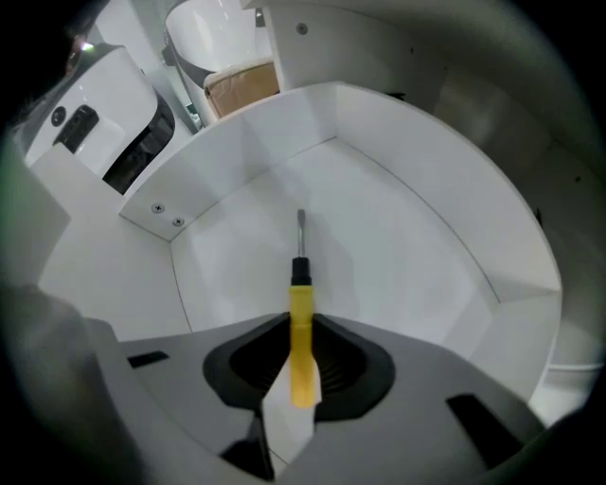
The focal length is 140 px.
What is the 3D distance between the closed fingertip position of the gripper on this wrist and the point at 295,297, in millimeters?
11

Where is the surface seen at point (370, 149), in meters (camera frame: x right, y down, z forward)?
(0.080, -0.114, 0.146)

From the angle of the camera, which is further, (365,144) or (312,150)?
(312,150)

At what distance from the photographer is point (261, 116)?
0.112 meters

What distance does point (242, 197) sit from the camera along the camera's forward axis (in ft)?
0.512

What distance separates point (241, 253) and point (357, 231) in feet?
0.363

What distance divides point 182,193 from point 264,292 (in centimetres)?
14.0

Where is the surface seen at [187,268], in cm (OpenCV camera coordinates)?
(-13.4, 2.9, 13.6)

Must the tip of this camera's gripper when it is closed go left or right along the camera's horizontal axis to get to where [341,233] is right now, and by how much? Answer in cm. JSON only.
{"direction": "right", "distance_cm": 4.0}

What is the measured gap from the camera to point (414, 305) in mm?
95

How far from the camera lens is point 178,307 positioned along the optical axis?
0.397 ft

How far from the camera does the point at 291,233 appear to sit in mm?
132

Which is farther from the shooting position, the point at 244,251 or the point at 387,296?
the point at 244,251

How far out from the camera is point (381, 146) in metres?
0.131

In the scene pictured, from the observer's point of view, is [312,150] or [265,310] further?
[312,150]

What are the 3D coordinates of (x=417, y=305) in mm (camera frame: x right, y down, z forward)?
(93, 51, 95)

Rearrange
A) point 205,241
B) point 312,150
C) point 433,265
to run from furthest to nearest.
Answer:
point 312,150, point 205,241, point 433,265

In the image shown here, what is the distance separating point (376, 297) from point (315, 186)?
12.3 centimetres

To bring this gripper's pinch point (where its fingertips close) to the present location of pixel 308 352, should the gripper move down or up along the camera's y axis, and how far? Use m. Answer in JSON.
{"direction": "down", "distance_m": 0.032}

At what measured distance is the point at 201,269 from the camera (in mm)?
133

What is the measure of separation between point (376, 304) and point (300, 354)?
72 mm

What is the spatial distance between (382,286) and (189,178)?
211mm

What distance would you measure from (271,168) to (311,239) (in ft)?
0.358

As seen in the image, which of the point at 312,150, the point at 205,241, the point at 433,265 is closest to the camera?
the point at 433,265

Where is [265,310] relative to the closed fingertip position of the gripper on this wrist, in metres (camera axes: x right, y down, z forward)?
(-0.026, 0.003, 0.005)

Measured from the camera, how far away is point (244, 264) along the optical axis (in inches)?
5.03

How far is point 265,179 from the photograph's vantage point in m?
0.160
